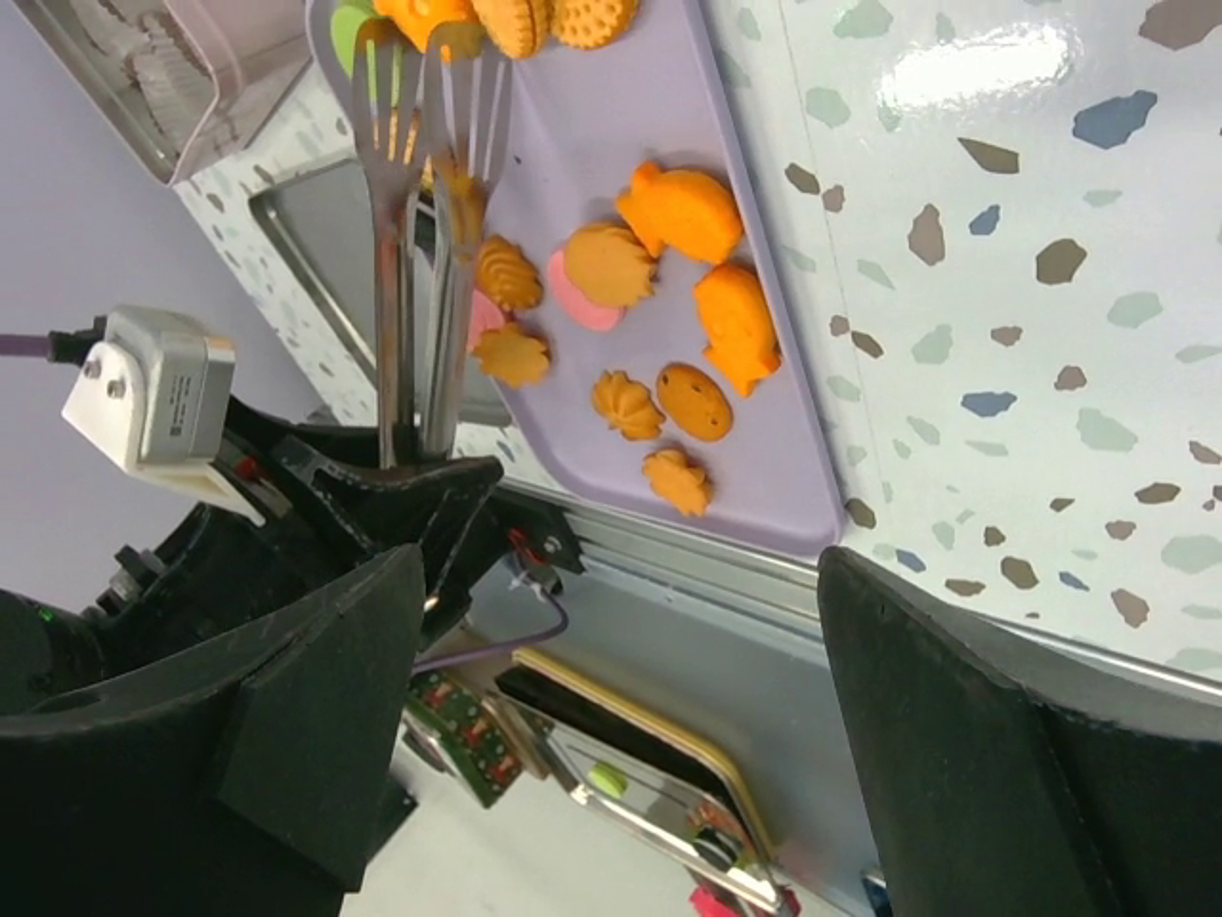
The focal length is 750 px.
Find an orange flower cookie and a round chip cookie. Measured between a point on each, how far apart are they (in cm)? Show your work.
Orange flower cookie: pixel (680, 482), depth ~ 39.9 cm
Round chip cookie: pixel (690, 396), depth ~ 35.4 cm
Gap in the image plane ~ 4.1 cm
Depth gap = 39.9 - 35.4 = 4.5 cm
Distance = sqrt(gap in the image plane**2 + depth gap**2) = sqrt(4.1**2 + 4.5**2) = 6.1 cm
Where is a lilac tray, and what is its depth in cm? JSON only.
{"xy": [596, 113], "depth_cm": 28.5}
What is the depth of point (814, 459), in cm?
34.0
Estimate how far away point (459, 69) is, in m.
0.282
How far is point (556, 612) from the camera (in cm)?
71.0
